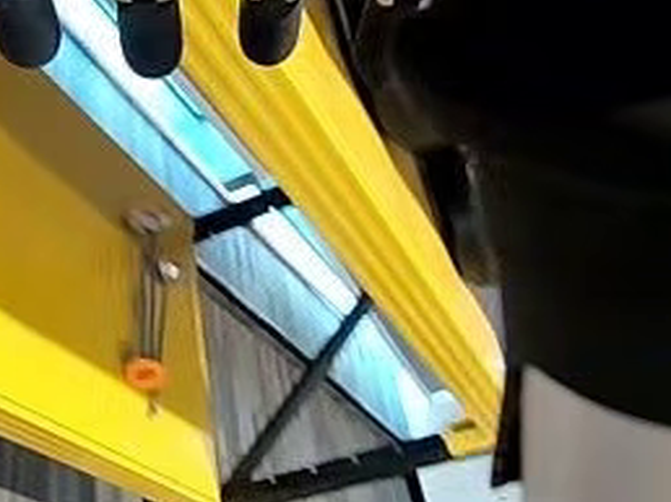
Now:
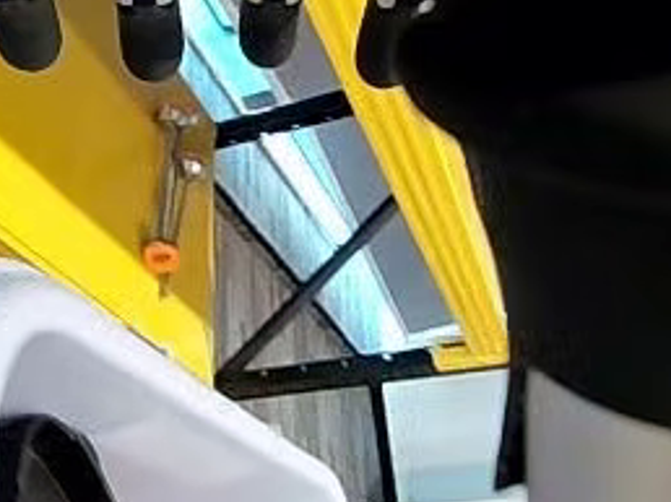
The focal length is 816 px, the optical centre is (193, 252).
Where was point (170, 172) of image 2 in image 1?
[147, 280]
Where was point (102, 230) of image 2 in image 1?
[76, 355]
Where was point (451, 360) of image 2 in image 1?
[464, 444]
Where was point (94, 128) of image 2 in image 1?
[59, 251]
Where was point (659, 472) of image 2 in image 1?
on the gripper
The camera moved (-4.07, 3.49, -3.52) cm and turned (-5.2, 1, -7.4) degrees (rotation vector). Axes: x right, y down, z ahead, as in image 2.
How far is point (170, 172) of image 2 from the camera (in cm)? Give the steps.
Same point in image 1: (147, 280)
Lens distortion: small
Corrected for the turn = (147, 280) rotated by (5.2, -1, 7.4) degrees = (134, 199)
Shift in x = 134 − 170 = -36 px
Pixels from centre = 134 − 193 = -59 px
Depth = (focal length × move right − pixels from centre × move ahead) / shift = (816 × (-4.07) − (-59) × (-3.52)) / (-36) = (-3321.12 − 207.68) / (-36) = -3528.8 / (-36) = 98.0 cm
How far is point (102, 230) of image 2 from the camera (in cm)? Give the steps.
Same point in image 1: (76, 355)
Lens distortion: small
Corrected for the turn = (76, 355) rotated by (5.2, -1, 7.4) degrees = (55, 264)
Shift in x = 55 − 102 = -47 px
Pixels from centre = 55 − 193 = -138 px
Depth = (focal length × move right − pixels from centre × move ahead) / shift = (816 × (-4.07) − (-138) × (-3.52)) / (-47) = (-3321.12 − 485.76) / (-47) = -3806.88 / (-47) = 81.0 cm
